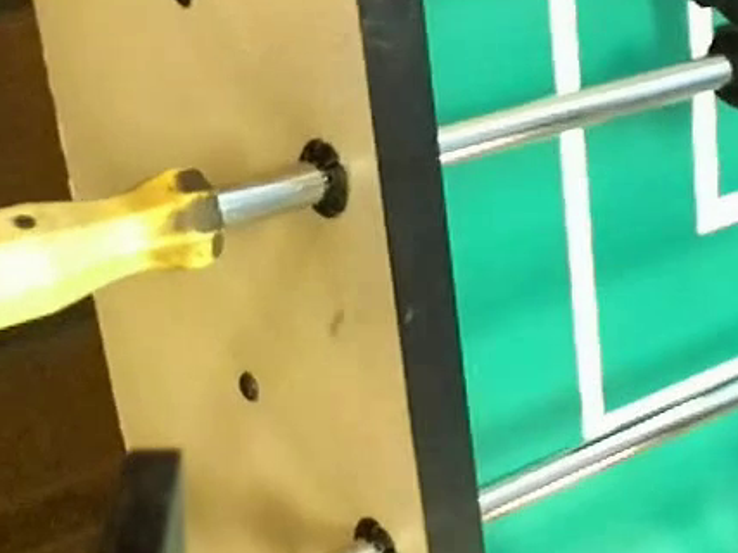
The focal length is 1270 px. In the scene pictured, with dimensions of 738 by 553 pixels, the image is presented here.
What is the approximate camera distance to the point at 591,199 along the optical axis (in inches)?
25.47

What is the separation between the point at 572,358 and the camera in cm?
65.8

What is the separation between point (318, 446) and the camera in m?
0.517

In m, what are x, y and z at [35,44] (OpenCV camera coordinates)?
(-0.332, -0.230, 1.255)

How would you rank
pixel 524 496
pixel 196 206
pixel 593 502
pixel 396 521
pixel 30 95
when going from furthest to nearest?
pixel 30 95, pixel 593 502, pixel 524 496, pixel 396 521, pixel 196 206

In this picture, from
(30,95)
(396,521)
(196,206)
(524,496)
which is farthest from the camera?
(30,95)

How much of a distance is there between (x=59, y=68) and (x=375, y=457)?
285mm

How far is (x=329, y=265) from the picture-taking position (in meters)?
0.471

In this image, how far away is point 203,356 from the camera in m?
0.588

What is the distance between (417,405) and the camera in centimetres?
45.7

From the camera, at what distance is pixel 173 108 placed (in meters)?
0.543

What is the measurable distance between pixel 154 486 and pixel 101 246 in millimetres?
256

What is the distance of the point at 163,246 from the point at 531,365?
28.7cm

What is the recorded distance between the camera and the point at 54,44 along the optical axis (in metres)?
0.636

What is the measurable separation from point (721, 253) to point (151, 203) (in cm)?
40.4

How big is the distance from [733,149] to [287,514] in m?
0.322

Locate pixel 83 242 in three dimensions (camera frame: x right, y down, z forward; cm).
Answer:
(-8.8, -1.0, 38.5)

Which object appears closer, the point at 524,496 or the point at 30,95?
the point at 524,496

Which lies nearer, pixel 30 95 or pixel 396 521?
pixel 396 521

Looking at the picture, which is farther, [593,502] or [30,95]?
[30,95]

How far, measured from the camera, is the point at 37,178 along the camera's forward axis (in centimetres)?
127.8

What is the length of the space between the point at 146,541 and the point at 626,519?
61.3 cm

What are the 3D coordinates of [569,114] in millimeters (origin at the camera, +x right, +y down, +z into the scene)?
(79, -64, 519)
